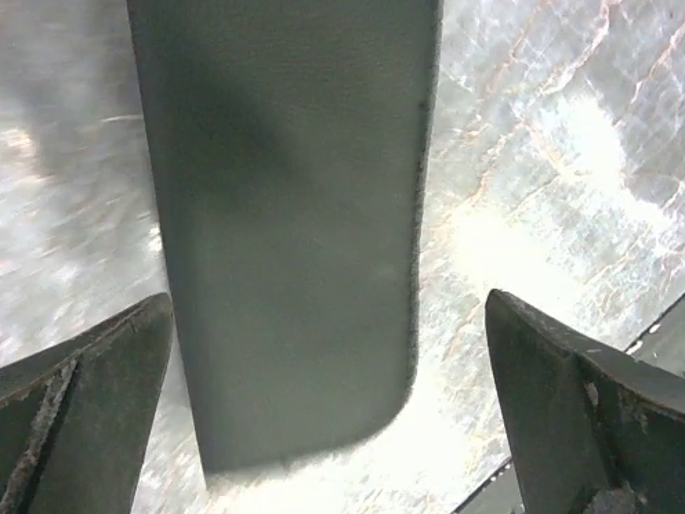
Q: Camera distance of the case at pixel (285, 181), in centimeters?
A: The depth is 19.5 cm.
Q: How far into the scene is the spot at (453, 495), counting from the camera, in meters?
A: Roughly 0.328 m.
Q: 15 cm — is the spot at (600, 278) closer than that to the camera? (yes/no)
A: No.
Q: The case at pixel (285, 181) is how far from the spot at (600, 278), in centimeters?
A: Best guess: 18.7 cm.
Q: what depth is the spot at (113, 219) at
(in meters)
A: Roughly 0.183 m.
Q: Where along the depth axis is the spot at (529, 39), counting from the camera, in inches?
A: Close to 8.3 in.
